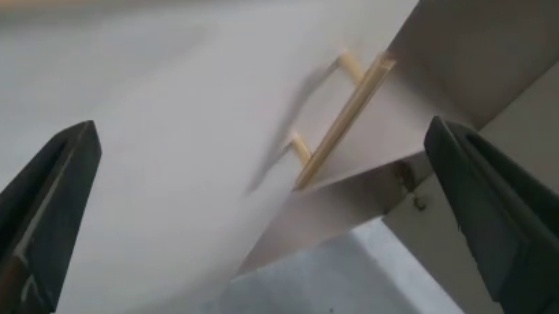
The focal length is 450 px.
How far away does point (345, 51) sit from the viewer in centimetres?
28.6

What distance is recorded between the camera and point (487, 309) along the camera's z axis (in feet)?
2.531

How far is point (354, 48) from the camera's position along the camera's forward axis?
29.1 cm

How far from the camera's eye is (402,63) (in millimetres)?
702
